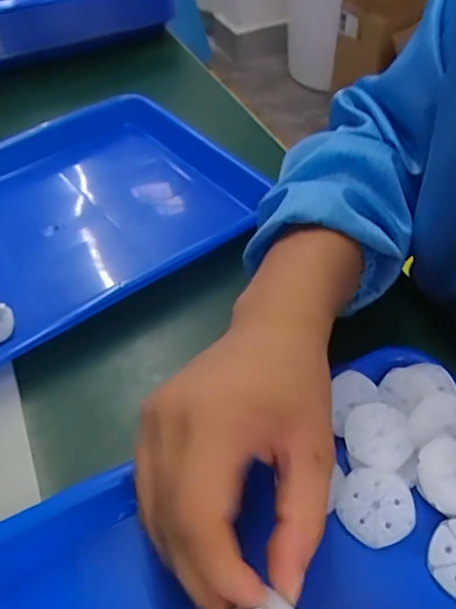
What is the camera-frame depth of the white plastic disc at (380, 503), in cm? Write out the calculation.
Opposite edges: (375, 468), (375, 549)
True size across the line of sight ~ 4.3 cm
Size in pixels = 549 - 468 = 81 px
Focal length ~ 550 px
Distance = focal length * true size / size in pixels = 550 * 4.3 / 81 = 29.2 cm
